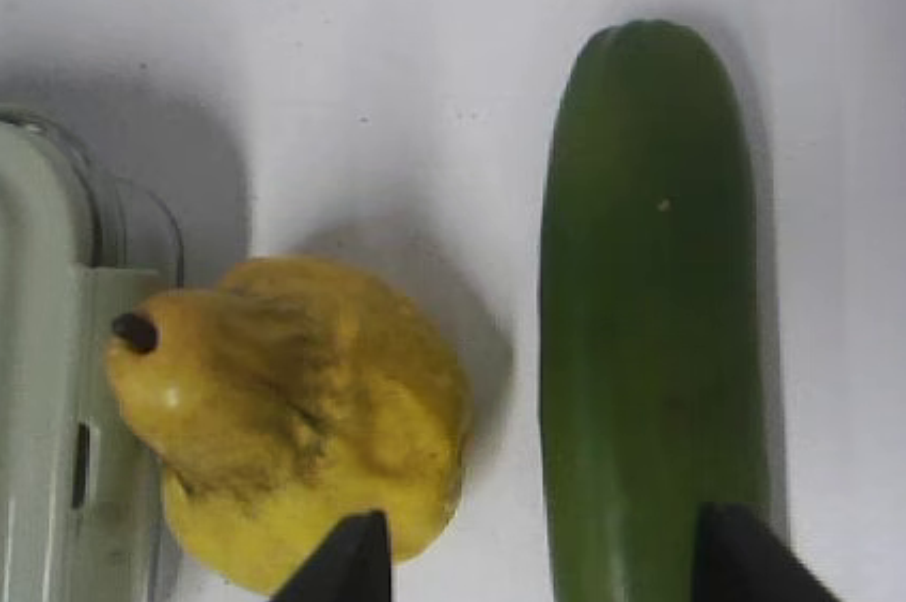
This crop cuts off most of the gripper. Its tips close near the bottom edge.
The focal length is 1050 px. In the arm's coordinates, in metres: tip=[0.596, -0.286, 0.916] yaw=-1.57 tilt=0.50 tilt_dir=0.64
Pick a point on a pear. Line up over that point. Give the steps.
Pear: pixel (295, 421)
Spot straight below the gripper: (662, 480)
Error right in the picture ~ -0.066 m
Error up in the picture ~ 0.012 m
Picture right, in the arm's axes = (cos(yaw), sin(yaw)) = (cos(-1.57), sin(-1.57)) = (0.001, -1.000)
Picture up, in the arm's axes = (-sin(yaw), cos(yaw)) = (1.000, 0.001)
Move = error right * picture right + error up * picture up = -0.066 * (0.001, -1.000) + 0.012 * (1.000, 0.001) = (0.012, 0.066) m
Target = tip + move = (0.596, -0.286) + (0.012, 0.066) = (0.608, -0.220) m
Distance to move = sqrt(0.012**2 + 0.066**2) = 0.067 m
Lined up to begin with (within 0.02 m)? 0.067 >= 0.02, so no
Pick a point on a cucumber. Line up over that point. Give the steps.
Cucumber: pixel (646, 421)
Spot straight below the gripper: (662, 480)
Error right in the picture ~ -0.003 m
Error up in the picture ~ 0.012 m
Picture right, in the arm's axes = (cos(yaw), sin(yaw)) = (cos(-1.57), sin(-1.57)) = (0.001, -1.000)
Picture up, in the arm's axes = (-sin(yaw), cos(yaw)) = (1.000, 0.001)
Move = error right * picture right + error up * picture up = -0.003 * (0.001, -1.000) + 0.012 * (1.000, 0.001) = (0.012, 0.003) m
Target = tip + move = (0.596, -0.286) + (0.012, 0.003) = (0.608, -0.283) m
Distance to move = sqrt(0.012**2 + 0.003**2) = 0.012 m
Lined up to begin with (within 0.02 m)? 0.012 < 0.02, so yes
